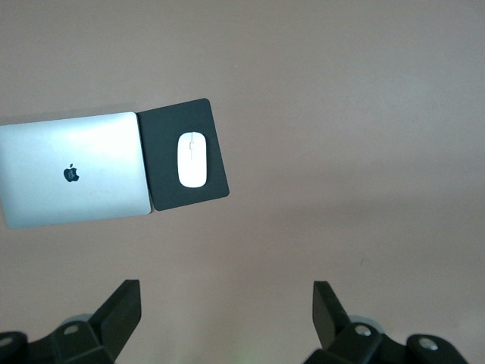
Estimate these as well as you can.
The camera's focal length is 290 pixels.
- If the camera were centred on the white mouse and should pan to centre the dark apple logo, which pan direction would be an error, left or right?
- Right.
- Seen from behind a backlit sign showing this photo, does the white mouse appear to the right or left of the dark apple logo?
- Left.
